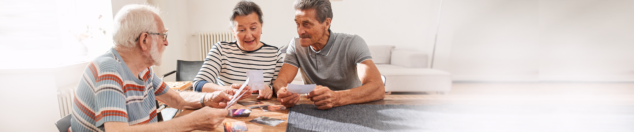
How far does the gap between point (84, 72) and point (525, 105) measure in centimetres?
108

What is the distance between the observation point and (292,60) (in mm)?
1649

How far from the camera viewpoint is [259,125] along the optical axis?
2.85ft

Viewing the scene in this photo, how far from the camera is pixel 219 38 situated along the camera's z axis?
5.12 m

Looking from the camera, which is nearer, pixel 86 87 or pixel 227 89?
pixel 86 87

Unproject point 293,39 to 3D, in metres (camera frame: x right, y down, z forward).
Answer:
(-0.14, -0.16, 1.69)

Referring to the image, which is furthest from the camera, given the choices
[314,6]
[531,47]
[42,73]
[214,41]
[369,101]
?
[214,41]

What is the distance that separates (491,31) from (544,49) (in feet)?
0.16

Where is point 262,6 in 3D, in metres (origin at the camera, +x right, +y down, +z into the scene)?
(-0.98, -1.07, 5.03)

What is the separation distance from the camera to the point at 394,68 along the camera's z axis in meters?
3.93

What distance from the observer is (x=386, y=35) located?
181 inches

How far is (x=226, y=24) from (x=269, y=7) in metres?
0.87

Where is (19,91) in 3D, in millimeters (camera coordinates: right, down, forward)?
(-2184, 186, 2064)

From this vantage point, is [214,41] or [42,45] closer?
[42,45]

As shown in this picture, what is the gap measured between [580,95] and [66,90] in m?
3.02

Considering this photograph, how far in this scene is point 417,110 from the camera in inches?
28.8

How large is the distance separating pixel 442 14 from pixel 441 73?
7cm

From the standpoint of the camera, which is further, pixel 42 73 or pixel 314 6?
pixel 42 73

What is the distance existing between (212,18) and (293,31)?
1524 millimetres

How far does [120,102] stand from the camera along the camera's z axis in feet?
2.67

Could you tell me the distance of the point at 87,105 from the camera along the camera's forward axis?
87 centimetres

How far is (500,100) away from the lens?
0.75ft

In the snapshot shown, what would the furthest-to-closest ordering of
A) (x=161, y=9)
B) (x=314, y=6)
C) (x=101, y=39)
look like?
1. (x=161, y=9)
2. (x=101, y=39)
3. (x=314, y=6)
